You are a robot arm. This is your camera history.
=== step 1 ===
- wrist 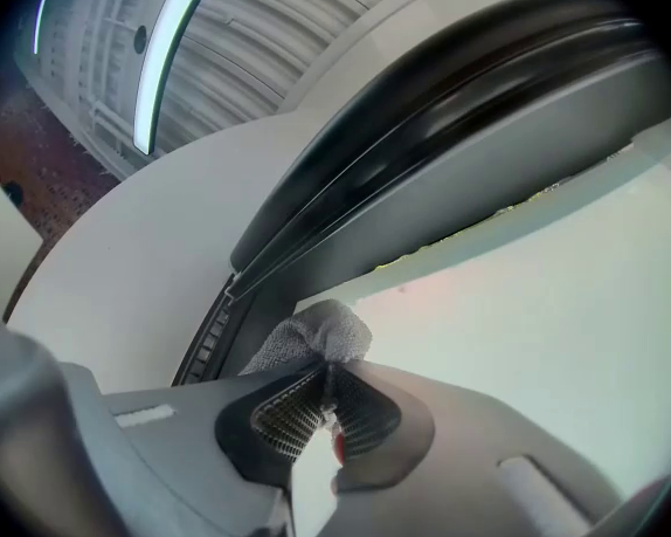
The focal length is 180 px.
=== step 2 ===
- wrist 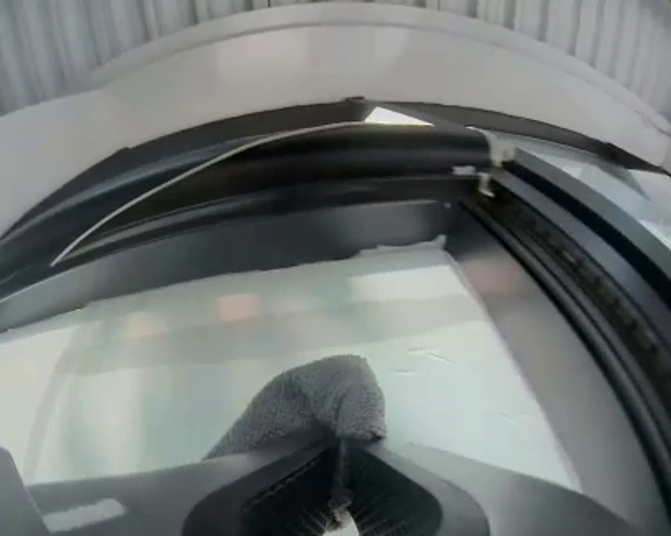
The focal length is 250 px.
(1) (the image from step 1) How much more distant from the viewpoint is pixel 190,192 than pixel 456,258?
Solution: Estimated 16.7cm.
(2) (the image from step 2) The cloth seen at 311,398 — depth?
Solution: It's roughly 10.5cm from the lens.
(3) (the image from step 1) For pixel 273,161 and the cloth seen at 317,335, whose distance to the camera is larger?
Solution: It's pixel 273,161.
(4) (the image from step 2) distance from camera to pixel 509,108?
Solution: About 96.1cm.
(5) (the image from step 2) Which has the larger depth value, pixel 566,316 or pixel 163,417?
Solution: That's pixel 163,417.
